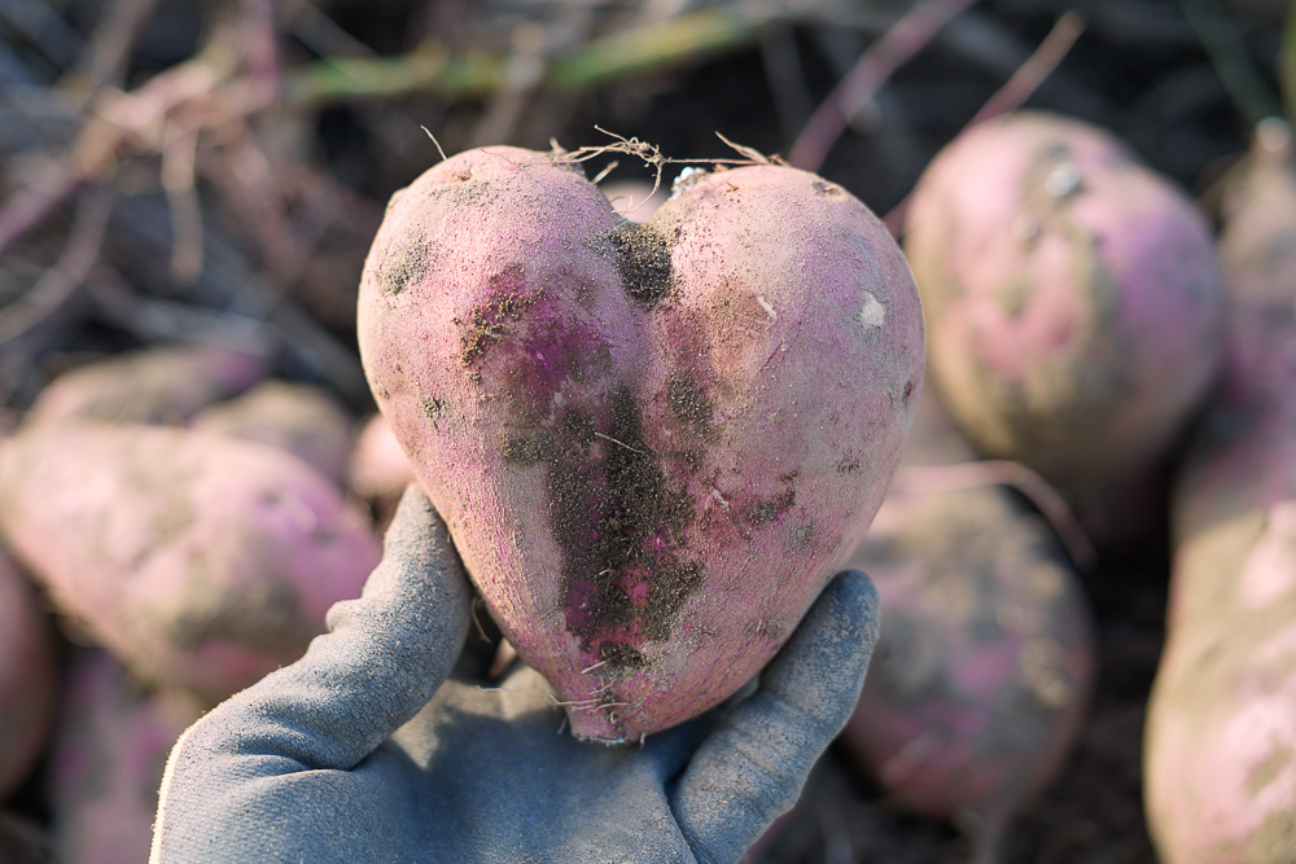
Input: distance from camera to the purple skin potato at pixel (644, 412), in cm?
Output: It's 23.1 centimetres away.
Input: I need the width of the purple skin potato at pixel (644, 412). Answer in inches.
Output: 4.6 inches or so.
